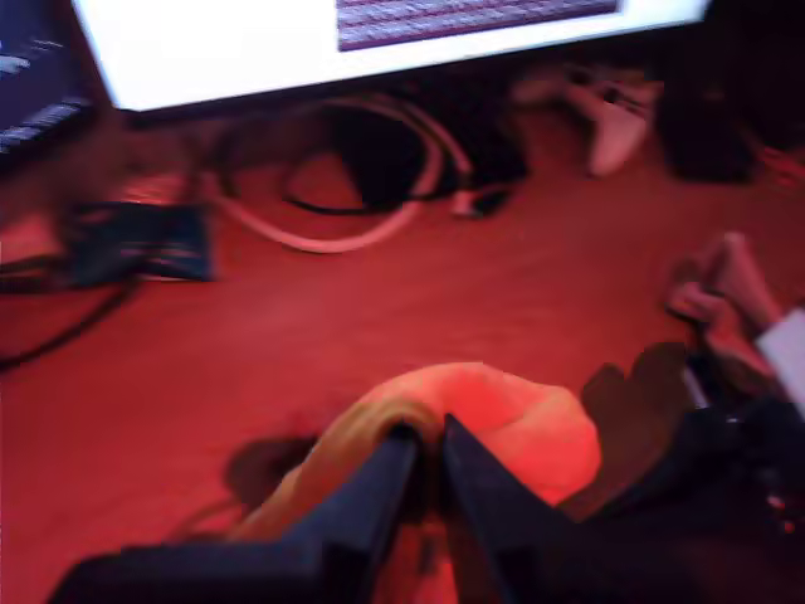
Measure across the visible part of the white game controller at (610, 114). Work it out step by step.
Actual span ~ 12.2 cm
Edges: (559, 67), (641, 143)
Apparent span = sqrt((641 - 559)**2 + (143 - 67)**2) = 112 px
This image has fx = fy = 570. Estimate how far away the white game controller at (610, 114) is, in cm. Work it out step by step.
Distance = focal length * actual span / apparent span = 570 * 12.2 / 112 = 62.1 cm
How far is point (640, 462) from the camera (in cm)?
43.8
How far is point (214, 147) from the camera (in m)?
0.554
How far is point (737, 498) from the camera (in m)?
0.259
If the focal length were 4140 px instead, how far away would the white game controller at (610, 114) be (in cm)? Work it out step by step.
Distance = focal length * actual span / apparent span = 4140 * 12.2 / 112 = 451.0 cm
